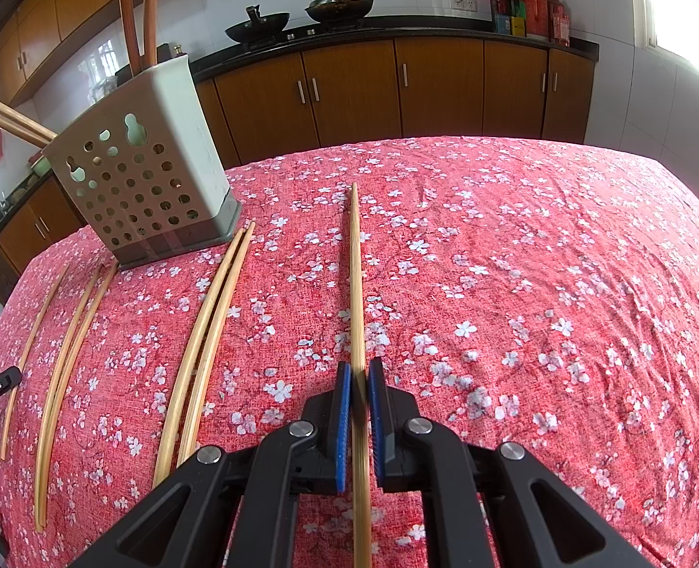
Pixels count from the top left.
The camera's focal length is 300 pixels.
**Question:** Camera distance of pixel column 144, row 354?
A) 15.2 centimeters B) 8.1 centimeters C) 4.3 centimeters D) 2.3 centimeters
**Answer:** A

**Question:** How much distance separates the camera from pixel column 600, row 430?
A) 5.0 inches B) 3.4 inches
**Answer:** B

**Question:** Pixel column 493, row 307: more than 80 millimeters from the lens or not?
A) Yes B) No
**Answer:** A

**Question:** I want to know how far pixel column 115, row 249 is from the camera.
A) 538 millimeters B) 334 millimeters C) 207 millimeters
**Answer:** C

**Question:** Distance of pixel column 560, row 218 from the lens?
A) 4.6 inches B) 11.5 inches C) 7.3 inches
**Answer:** C

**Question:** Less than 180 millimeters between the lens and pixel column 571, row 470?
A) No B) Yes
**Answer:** B

